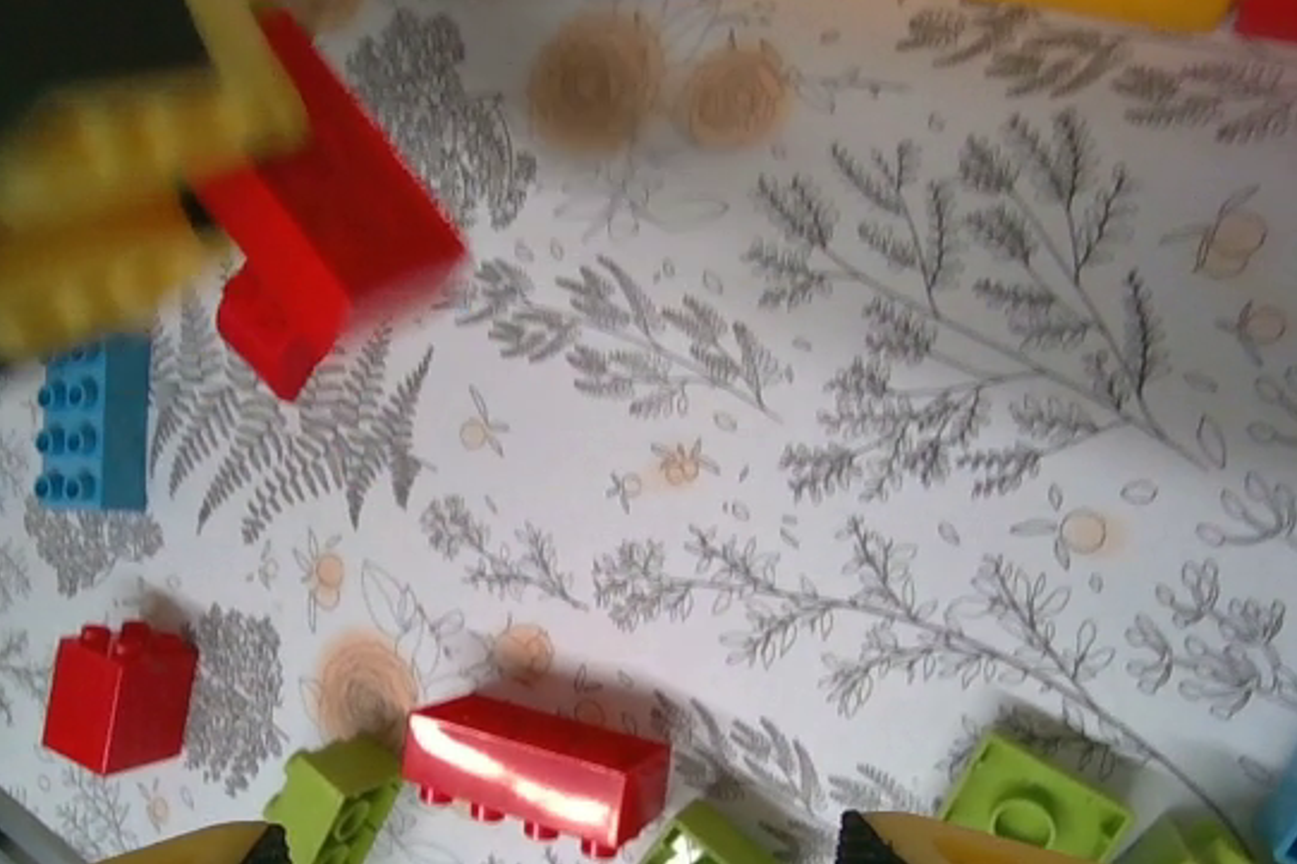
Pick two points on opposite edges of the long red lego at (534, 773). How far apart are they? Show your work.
Actual span ≈ 6.9 cm
Edge pixels: (405, 739), (661, 808)
Span in pixels = sqrt((661 - 405)^2 + (808 - 739)^2) = 265 px
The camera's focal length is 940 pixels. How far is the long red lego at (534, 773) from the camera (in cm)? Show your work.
Depth = focal length * actual span / span in pixels = 940 * 6.9 / 265 = 24.5 cm
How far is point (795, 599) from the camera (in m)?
0.235
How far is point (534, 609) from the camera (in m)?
0.267
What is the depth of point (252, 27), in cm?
14.8
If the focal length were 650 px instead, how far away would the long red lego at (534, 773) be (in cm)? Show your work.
Depth = focal length * actual span / span in pixels = 650 * 6.9 / 265 = 16.9 cm
